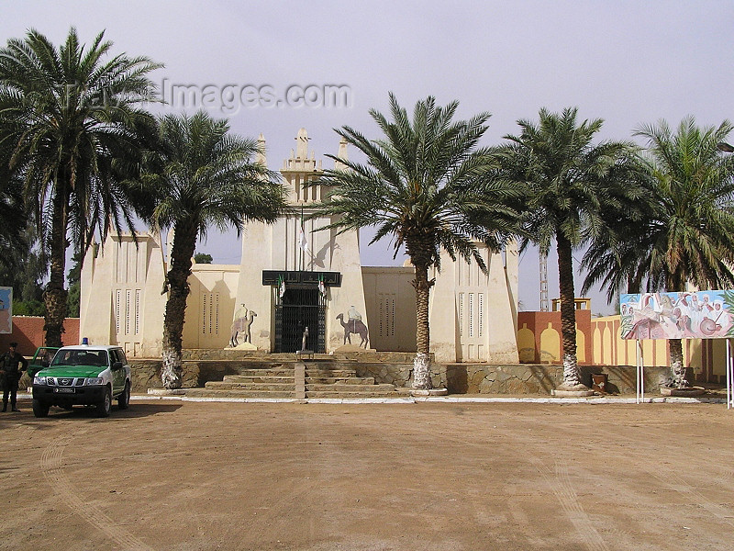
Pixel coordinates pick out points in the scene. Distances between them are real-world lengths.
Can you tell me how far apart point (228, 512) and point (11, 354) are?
11788 millimetres

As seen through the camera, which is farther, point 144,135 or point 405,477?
point 144,135

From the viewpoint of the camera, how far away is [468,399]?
73.1 ft

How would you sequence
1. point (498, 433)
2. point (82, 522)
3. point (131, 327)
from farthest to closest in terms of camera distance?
point (131, 327) > point (498, 433) > point (82, 522)

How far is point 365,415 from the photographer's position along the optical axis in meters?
18.2

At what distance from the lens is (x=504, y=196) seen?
22.5 metres

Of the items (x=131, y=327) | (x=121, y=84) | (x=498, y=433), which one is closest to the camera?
(x=498, y=433)

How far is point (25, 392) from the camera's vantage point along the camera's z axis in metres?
23.0

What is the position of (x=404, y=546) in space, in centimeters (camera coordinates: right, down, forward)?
(35, 254, 686)

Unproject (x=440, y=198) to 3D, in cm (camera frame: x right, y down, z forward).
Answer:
(226, -235, 2244)

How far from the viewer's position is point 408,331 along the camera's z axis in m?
33.8

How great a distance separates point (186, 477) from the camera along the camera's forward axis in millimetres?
10000

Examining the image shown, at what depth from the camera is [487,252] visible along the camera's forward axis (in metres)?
32.1

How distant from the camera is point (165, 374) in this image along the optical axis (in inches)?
912

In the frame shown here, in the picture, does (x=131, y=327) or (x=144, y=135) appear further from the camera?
(x=131, y=327)

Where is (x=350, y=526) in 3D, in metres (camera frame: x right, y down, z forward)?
(-0.17, 2.58, 7.55)

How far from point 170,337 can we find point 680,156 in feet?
56.7

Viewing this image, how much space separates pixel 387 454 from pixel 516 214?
37.2 feet

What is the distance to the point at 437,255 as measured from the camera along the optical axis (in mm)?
23688

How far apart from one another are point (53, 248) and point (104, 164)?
9.39 feet

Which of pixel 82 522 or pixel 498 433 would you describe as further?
pixel 498 433

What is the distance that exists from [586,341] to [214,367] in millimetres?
18772

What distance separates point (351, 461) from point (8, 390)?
1061cm
